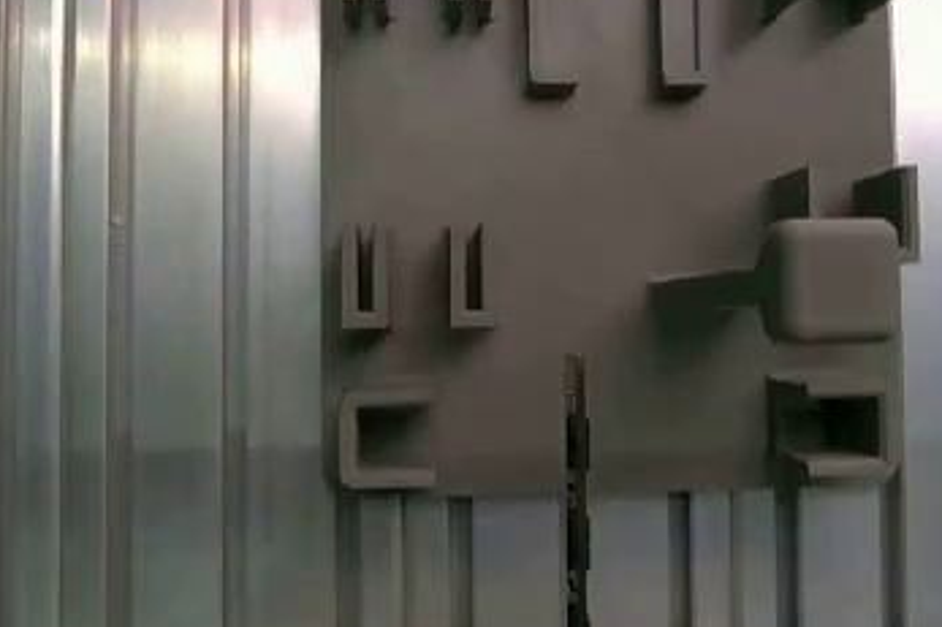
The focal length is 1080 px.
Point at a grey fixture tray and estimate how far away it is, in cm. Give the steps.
Position in the image: (609, 128)
Opposite edges: (323, 193), (912, 189)
Span in pixels = √((912 - 323)² + (193 - 189)²) = 589 px
Physical span ≈ 19.9 cm
Depth = focal length × physical span / span in pixels = 1080 × 19.9 / 589 = 36.5 cm
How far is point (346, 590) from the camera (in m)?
0.377
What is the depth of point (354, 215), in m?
0.376
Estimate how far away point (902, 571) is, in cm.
39.2
